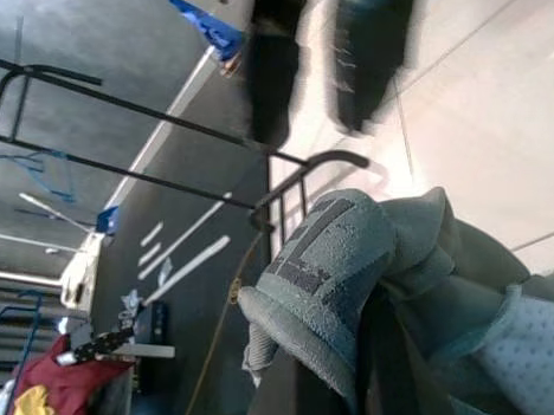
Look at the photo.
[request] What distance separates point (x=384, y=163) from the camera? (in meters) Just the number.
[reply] 1.220
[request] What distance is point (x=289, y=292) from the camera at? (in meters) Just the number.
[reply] 0.077
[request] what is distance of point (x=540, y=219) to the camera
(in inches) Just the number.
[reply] 33.0
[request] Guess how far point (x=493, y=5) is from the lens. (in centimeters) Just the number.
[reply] 107.0
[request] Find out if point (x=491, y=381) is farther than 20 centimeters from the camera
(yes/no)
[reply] no
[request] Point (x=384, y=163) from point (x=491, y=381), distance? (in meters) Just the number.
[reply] 1.155
